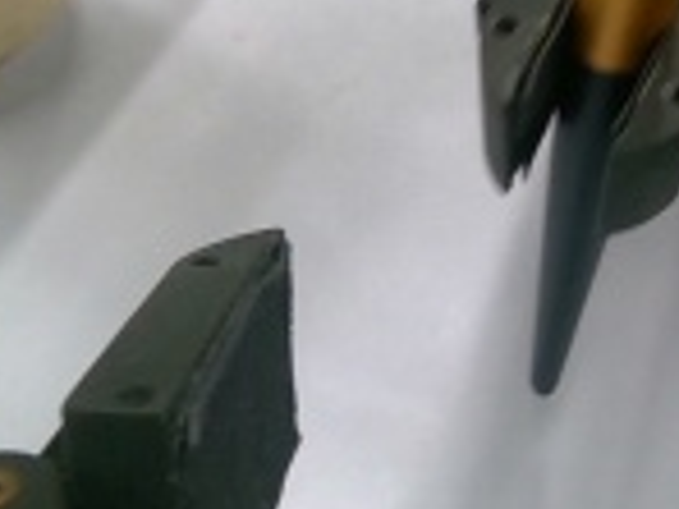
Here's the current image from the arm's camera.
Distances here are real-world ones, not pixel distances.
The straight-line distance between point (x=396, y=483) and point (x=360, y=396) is 23 millimetres.
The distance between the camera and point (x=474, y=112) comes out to 302 millimetres.
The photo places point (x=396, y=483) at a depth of 229 millimetres.
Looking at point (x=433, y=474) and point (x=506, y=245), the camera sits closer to point (x=433, y=474).
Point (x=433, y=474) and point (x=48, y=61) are 152 millimetres apart.
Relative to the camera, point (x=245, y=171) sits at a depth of 273 millimetres.
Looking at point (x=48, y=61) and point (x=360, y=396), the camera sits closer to point (x=360, y=396).
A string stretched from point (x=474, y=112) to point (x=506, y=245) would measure 49 millimetres.
